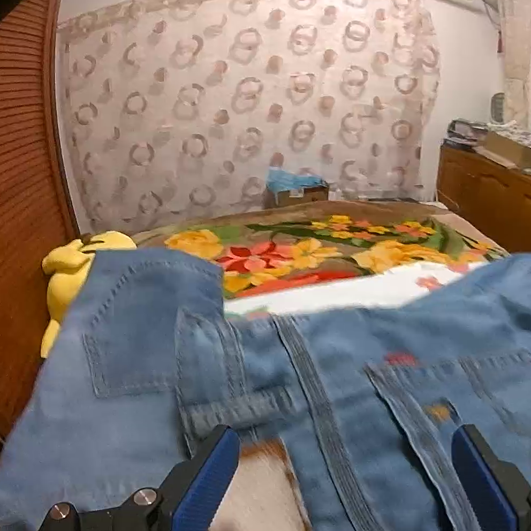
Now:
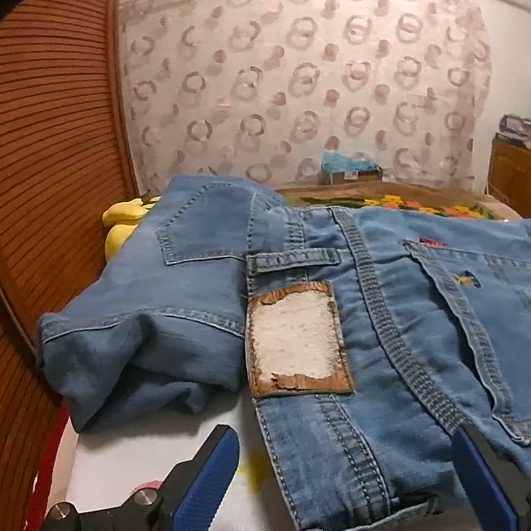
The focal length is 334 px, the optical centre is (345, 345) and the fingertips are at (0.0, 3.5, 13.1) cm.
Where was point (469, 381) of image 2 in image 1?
out of view
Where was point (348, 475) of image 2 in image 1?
out of view
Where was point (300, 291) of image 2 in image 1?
[250, 457]
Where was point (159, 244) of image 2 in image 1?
[87, 358]
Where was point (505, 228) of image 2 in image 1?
[479, 308]
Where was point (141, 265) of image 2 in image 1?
[71, 392]
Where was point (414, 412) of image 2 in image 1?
out of view
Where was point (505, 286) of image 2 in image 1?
[484, 405]
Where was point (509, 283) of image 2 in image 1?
[489, 396]
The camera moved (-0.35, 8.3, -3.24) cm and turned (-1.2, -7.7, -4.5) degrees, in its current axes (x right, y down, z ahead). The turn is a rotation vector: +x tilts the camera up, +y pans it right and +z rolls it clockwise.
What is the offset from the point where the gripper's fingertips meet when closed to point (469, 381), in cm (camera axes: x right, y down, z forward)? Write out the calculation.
In image 1: out of view, so can't triangulate
Depth by eye ≈ 15.8 cm
Right of the camera ≈ 6.2 cm
Down from the camera ≈ 1.8 cm
Offset = (right, down, depth) - fingertips = (6.2, 1.8, 15.8) - (0.0, 3.5, 13.1) = (6.2, -1.7, 2.7) cm
Between the fingers? no
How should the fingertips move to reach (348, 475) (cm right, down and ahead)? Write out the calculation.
In image 1: out of view, so can't triangulate
Depth by eye ≈ 12.0 cm
Right of the camera ≈ 0.1 cm
Down from the camera ≈ 5.0 cm
Offset = (right, down, depth) - fingertips = (0.1, 5.0, 12.0) - (0.0, 3.5, 13.1) = (0.1, 1.5, -1.1) cm
Between the fingers? maybe
